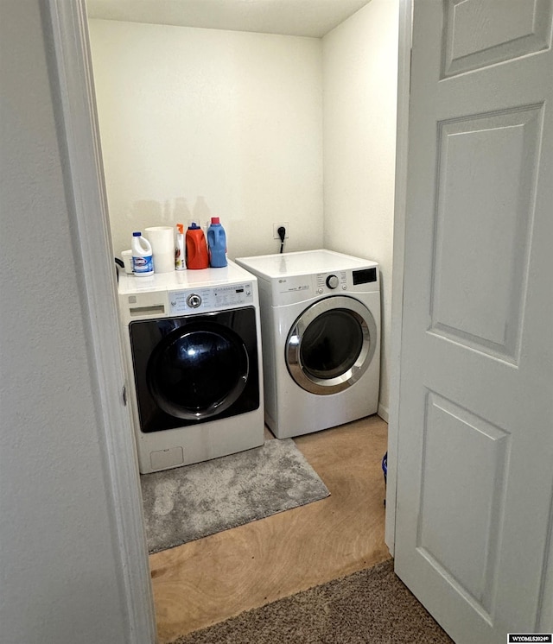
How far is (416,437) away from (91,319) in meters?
1.05

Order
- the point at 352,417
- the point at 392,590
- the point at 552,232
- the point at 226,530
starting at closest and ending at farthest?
the point at 552,232 < the point at 392,590 < the point at 226,530 < the point at 352,417

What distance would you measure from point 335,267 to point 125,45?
64.0 inches

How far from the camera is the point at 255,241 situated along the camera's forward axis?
3.07m

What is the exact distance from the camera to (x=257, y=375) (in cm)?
247

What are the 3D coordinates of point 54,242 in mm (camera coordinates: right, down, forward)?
(-431, -155, 933)

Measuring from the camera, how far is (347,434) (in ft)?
8.86

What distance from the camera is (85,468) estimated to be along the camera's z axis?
1059 millimetres

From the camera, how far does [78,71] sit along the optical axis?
3.06 feet

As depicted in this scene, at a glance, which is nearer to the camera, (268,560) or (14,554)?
(14,554)

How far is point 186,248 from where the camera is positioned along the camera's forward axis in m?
2.62

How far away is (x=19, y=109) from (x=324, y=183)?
8.02ft

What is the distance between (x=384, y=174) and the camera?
2.47 metres

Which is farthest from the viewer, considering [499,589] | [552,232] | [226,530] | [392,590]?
[226,530]

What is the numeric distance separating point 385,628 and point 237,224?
7.36ft

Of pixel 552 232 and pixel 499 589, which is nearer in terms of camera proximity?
pixel 552 232

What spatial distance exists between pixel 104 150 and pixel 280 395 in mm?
1651

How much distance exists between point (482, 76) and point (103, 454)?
123 centimetres

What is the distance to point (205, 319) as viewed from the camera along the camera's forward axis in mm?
2271

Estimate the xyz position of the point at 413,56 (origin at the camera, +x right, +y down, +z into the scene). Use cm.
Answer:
(38, -74, 133)

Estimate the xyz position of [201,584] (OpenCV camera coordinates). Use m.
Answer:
(-0.27, 0.95, 1.74)

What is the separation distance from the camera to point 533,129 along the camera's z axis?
1.01 m

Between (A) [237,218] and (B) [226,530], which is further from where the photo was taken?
(A) [237,218]
